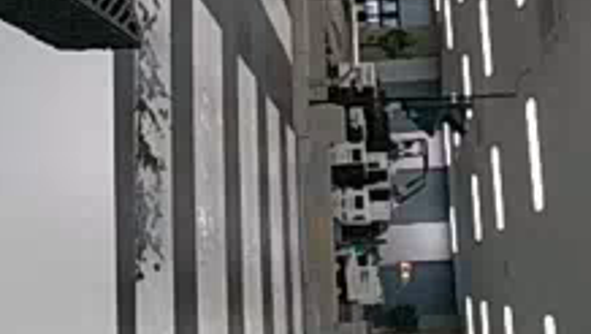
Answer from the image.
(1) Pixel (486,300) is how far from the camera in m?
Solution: 10.03
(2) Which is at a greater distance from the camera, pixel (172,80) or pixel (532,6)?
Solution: pixel (532,6)
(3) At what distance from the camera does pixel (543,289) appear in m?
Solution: 6.27
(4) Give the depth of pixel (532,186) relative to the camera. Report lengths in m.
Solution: 6.60
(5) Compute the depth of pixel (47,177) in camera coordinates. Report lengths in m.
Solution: 0.55
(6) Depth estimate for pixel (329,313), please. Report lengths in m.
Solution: 7.38
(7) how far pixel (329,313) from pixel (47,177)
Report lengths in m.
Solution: 7.11
